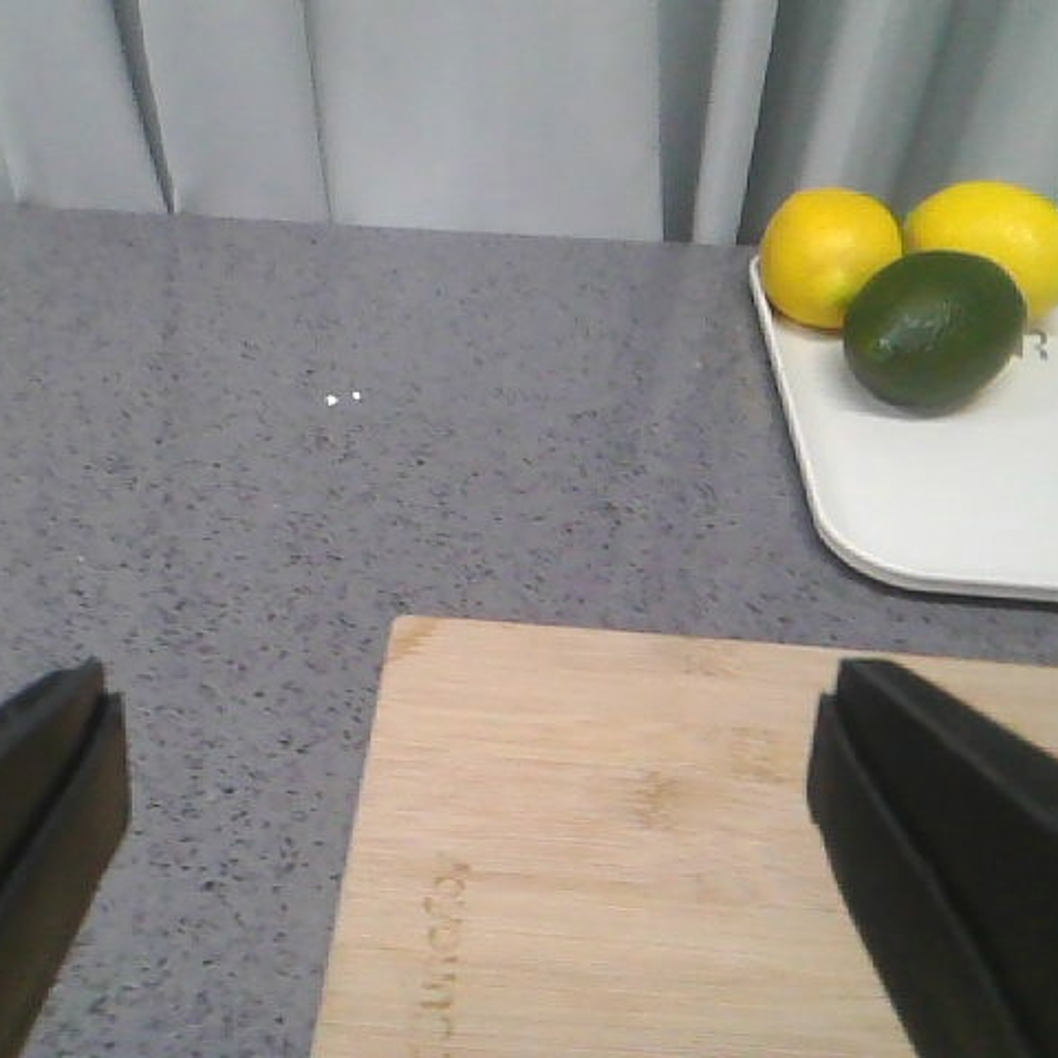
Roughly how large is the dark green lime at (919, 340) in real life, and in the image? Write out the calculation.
Actual size ~ 7.1 cm
Edge pixels: (870, 390), (995, 265)
Size in the image = sqrt((995 - 870)**2 + (390 - 265)**2) = 177 px
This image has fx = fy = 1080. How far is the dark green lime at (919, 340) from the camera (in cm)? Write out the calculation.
Depth = focal length * actual size / size in the image = 1080 * 7.1 / 177 = 43.3 cm
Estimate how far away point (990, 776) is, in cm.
7.9
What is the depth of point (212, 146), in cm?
59.5
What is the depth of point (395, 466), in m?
0.44
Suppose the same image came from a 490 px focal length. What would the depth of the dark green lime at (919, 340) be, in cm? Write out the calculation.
Depth = focal length * actual size / size in the image = 490 * 7.1 / 177 = 19.7 cm
